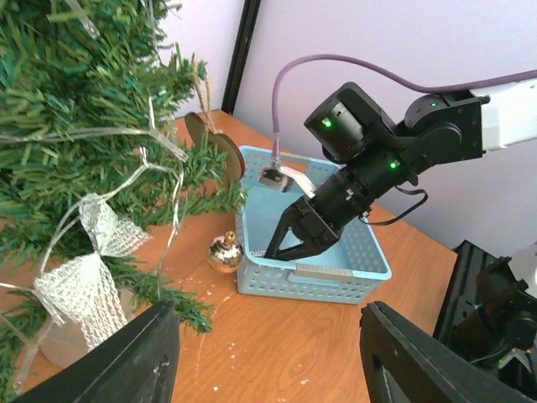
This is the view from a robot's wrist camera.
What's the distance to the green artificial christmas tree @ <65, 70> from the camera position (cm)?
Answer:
17.1
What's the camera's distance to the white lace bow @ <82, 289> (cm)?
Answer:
19.8
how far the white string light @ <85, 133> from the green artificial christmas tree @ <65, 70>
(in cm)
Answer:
3.3
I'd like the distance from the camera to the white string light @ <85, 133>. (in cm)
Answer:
17.8
